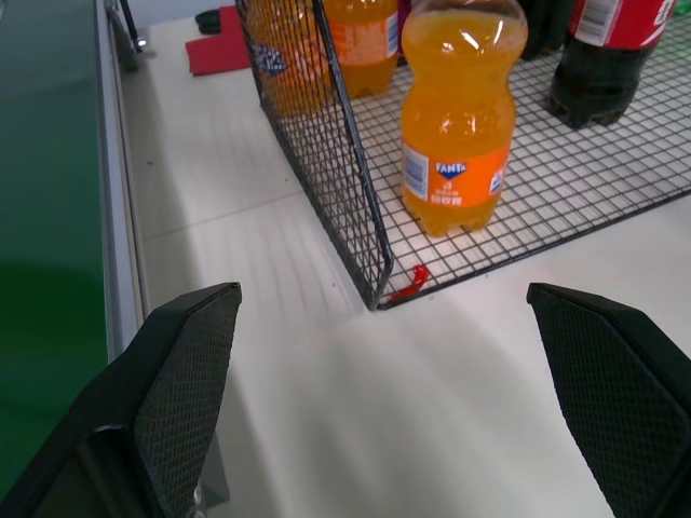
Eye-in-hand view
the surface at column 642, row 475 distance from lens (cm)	6.4
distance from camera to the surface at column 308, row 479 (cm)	19.3
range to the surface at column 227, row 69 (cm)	43.8
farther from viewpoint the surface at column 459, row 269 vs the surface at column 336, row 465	surface at column 459, row 269
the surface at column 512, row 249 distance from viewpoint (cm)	27.3
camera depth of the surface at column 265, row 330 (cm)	24.4
